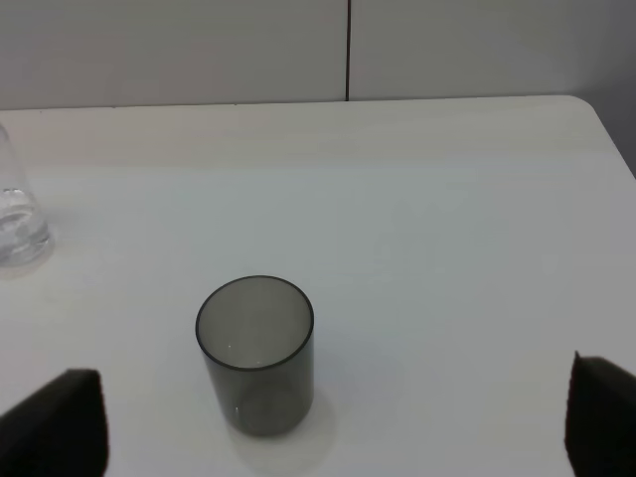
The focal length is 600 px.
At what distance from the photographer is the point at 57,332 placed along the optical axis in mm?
469

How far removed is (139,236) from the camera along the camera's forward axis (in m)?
0.542

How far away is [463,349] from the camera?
44.6 cm

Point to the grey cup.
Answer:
(256, 352)

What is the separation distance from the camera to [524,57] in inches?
26.05

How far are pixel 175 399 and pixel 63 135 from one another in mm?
367

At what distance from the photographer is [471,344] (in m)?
0.450

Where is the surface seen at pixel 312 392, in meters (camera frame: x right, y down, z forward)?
(-0.002, 0.102, 0.408)

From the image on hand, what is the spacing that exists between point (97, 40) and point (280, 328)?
41.3 centimetres

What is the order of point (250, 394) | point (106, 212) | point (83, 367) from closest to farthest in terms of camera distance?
point (250, 394) → point (83, 367) → point (106, 212)

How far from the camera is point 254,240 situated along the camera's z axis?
53.4cm

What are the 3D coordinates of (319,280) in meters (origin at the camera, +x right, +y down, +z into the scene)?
(0.003, 0.032, 0.498)

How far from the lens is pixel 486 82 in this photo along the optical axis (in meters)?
0.682

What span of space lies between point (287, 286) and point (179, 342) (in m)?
0.138

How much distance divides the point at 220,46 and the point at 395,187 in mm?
243

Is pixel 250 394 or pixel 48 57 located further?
pixel 48 57

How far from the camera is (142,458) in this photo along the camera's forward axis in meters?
0.394

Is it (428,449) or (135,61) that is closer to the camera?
(428,449)
